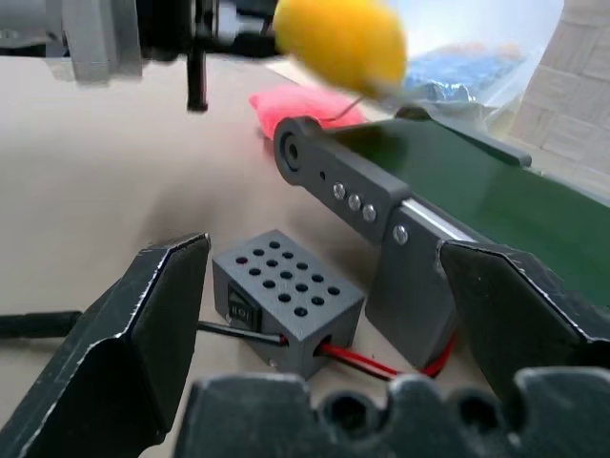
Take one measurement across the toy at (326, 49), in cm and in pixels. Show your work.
Actual size ≈ 6.9 cm
Edges: (279, 49), (407, 49)
Size in pixels = 407 − 279 = 128 px
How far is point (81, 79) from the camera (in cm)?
15.9
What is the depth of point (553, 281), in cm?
6.8
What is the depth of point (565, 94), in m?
0.306
